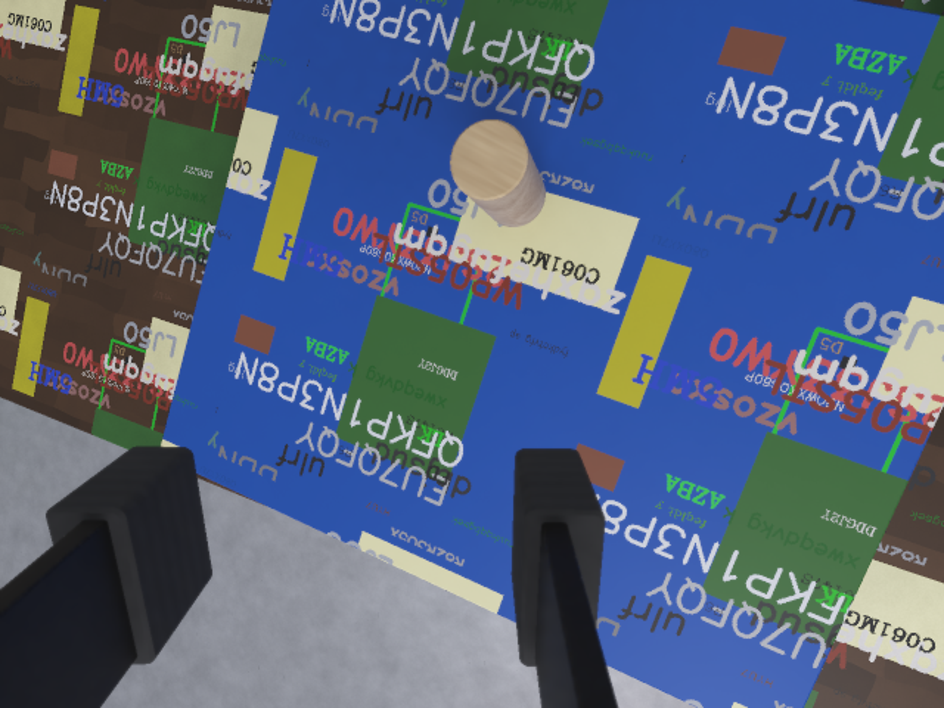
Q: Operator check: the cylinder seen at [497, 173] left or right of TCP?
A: For the cylinder seen at [497, 173], it's right.
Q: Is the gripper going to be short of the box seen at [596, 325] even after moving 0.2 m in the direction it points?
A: no
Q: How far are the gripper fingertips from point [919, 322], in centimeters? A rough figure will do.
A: 17 cm in a straight line.
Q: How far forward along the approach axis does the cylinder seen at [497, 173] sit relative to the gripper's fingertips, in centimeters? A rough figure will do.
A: Around 7 cm to go.
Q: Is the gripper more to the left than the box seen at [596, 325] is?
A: yes
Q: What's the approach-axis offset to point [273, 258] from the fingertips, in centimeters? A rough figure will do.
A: Around 13 cm forward.
